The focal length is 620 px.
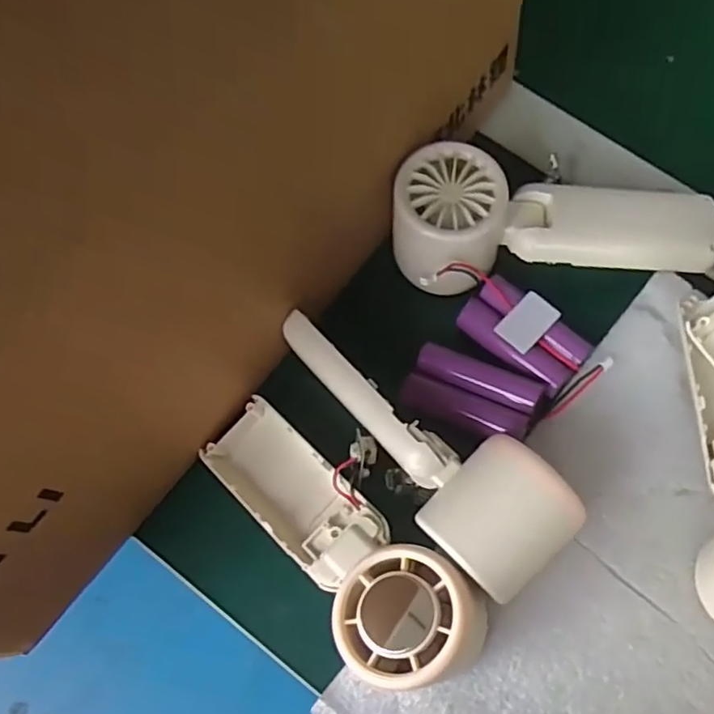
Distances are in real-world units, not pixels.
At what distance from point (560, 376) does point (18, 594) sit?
0.855 ft

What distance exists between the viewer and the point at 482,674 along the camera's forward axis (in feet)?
0.862

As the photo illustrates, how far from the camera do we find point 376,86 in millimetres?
300

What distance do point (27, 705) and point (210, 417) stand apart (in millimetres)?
908

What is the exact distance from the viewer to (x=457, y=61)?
1.084 feet

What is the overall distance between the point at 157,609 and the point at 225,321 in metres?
0.853

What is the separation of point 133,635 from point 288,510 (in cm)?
81.8

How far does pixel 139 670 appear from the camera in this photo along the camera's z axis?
3.160ft

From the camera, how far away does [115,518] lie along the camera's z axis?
288 mm

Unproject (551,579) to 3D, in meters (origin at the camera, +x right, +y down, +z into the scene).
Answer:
(0.092, 0.105, 0.272)

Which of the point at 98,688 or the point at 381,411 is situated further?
the point at 98,688

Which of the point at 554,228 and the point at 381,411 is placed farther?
the point at 554,228

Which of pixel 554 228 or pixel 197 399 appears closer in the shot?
pixel 197 399

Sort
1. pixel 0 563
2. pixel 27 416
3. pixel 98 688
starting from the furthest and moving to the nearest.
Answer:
1. pixel 98 688
2. pixel 0 563
3. pixel 27 416

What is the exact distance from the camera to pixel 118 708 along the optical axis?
3.109ft

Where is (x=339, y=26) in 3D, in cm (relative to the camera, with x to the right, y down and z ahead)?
(-0.4, -13.1, 28.2)

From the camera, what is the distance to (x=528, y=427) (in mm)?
302

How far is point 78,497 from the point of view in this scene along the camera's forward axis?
0.838ft

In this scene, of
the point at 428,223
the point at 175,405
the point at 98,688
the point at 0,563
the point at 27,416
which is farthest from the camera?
the point at 98,688

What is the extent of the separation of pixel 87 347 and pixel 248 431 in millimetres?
127

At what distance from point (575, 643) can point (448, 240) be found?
198mm

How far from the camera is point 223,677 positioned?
0.990m

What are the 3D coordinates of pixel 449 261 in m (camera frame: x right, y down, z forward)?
(0.046, -0.044, 0.309)
